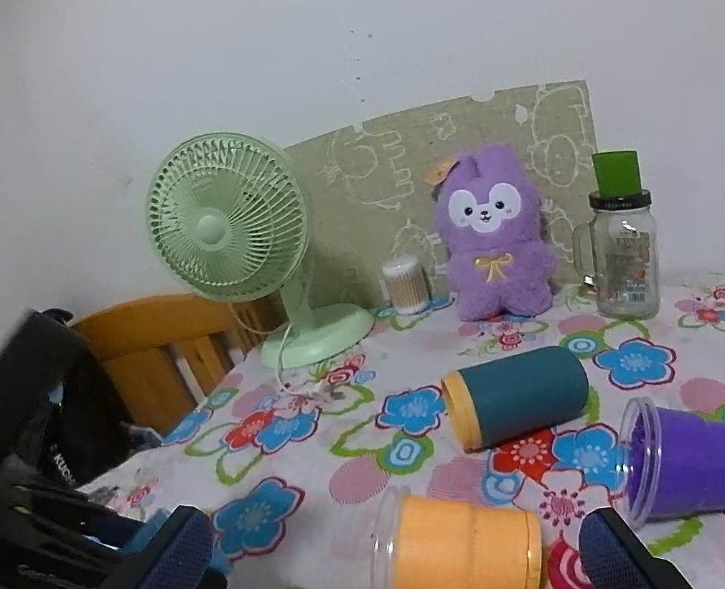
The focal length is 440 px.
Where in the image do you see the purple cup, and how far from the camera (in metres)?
(690, 461), 0.170 metres

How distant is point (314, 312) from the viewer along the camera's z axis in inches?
27.78

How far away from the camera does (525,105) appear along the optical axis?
0.526 metres

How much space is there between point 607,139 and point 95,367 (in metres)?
1.130

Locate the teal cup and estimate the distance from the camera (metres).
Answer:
(514, 397), 0.302 metres

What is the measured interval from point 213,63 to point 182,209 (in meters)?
0.319

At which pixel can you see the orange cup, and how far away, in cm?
(460, 565), 17.0 cm

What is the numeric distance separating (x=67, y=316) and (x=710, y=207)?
1332mm

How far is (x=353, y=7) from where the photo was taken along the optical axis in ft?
1.784

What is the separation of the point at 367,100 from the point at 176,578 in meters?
0.622

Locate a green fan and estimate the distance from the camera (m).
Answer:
(234, 239), 0.496 m

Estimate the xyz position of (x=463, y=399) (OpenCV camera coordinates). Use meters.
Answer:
(0.072, 0.074, 0.305)

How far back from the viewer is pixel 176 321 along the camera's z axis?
82.4cm

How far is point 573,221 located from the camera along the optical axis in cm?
55.8

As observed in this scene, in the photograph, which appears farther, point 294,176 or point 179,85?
point 179,85

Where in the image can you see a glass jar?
[625,253]

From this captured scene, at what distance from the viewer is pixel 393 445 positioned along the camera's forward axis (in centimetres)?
36.0

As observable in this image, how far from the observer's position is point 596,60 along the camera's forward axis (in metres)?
0.466

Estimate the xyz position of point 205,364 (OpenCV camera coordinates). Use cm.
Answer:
(-31.7, 13.0, 84.4)

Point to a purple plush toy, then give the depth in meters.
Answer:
(496, 235), 0.508 meters

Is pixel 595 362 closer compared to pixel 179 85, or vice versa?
pixel 595 362

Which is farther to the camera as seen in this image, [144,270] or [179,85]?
[144,270]

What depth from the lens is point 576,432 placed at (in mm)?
299
